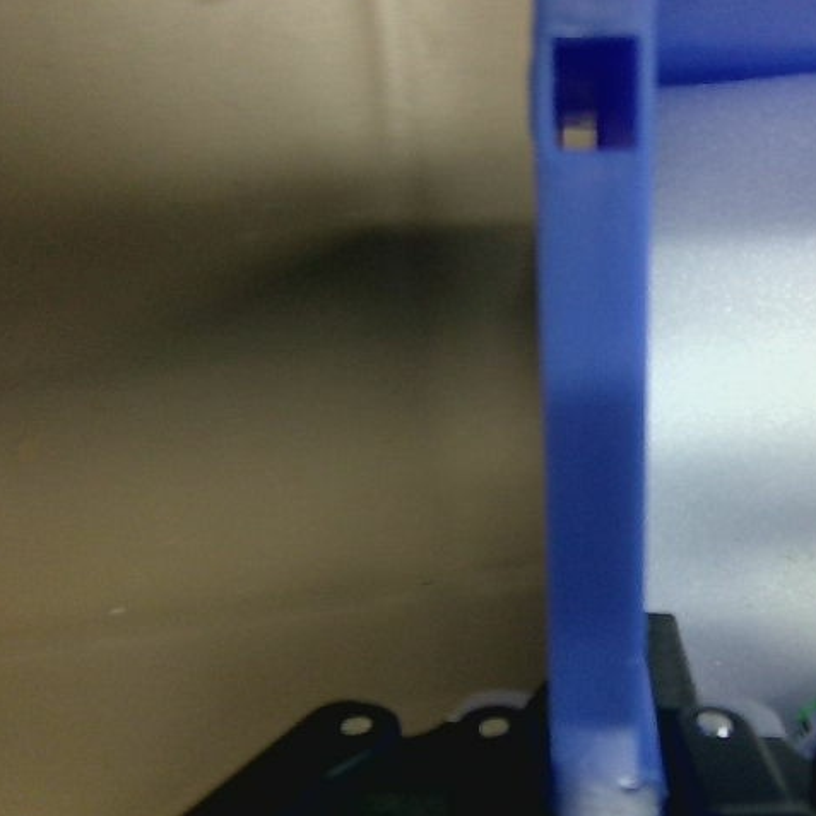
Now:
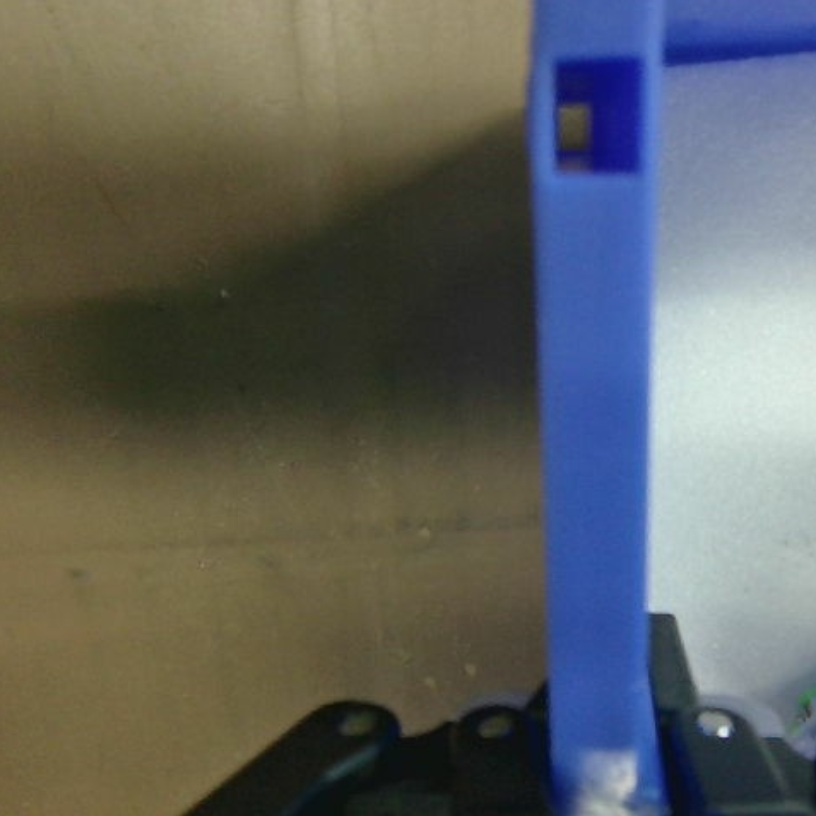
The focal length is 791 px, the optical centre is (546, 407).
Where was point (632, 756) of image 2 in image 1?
moved
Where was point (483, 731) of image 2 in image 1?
on the gripper
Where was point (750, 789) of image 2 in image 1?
on the gripper
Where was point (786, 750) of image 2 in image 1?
on the gripper
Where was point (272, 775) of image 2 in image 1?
on the gripper
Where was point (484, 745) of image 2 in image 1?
on the gripper
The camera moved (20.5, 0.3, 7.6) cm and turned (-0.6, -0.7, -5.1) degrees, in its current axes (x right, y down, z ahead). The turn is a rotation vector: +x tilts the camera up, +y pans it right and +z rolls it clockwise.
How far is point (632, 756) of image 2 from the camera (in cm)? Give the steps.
In image 1: it moved, so can't triangulate
Depth by eye ≈ 9.8 cm
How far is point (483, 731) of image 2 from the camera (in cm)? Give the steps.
In image 1: it moves with the camera, so can't triangulate
Depth by eye ≈ 11.3 cm
